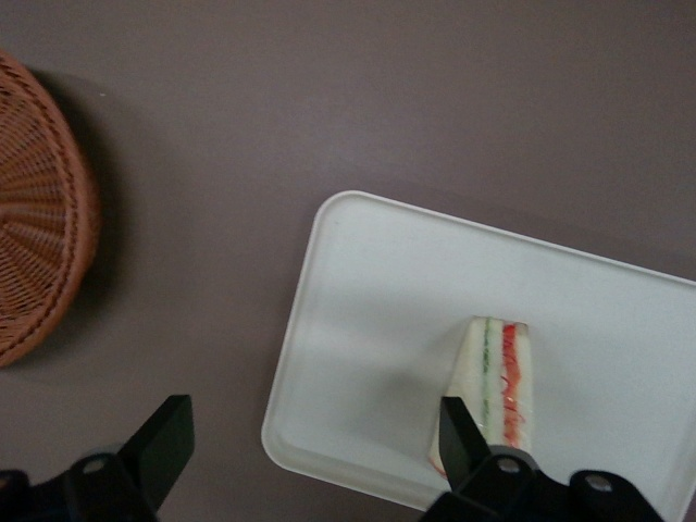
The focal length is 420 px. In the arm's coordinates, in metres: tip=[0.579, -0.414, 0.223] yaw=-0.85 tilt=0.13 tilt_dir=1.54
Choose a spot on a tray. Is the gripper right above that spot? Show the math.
Tray: at (370, 327)
Spot straight below the gripper: (358, 305)
Gap right in the picture: about 0.010 m
Gap up in the picture: about -0.021 m
Picture right, in the arm's axes = (cos(yaw), sin(yaw)) = (cos(-0.85), sin(-0.85)) = (0.660, -0.751)
Picture up, in the arm's axes = (-sin(yaw), cos(yaw)) = (0.751, 0.660)
Move = gap right * picture right + gap up * picture up = 0.010 * (0.660, -0.751) + (-0.021) * (0.751, 0.660) = (-0.009, -0.021) m
New position = tip + move = (0.579, -0.414) + (-0.009, -0.021) = (0.570, -0.435) m
Length of the move = sqrt((-0.009)^2 + (-0.021)^2) = 0.023 m
Lined up (within 0.02 m)? 0.023 >= 0.02, so no
